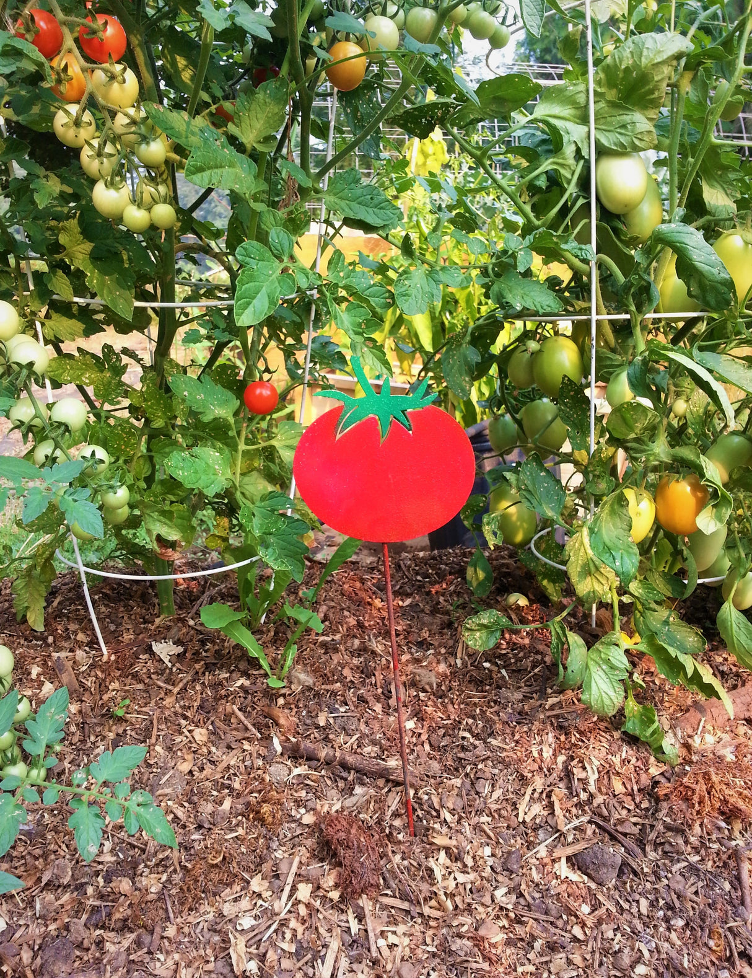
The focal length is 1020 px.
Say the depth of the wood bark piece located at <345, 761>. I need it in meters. ~1.022 m
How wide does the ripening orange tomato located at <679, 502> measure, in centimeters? ~4.8 cm
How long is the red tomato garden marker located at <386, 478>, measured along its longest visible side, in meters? ~0.390 m
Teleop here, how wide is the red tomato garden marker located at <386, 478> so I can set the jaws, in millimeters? ~140 mm
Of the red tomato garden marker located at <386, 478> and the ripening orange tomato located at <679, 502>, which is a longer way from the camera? The ripening orange tomato
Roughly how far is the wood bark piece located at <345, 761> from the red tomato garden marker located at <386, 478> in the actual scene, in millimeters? ~347 mm
